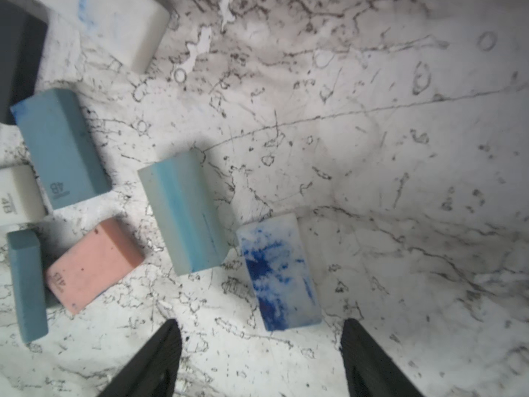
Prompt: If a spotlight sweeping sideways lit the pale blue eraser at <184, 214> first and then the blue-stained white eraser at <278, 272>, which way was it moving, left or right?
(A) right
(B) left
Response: A

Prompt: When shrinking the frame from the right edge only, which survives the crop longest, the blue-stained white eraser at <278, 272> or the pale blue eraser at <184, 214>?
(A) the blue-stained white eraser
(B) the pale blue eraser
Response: B

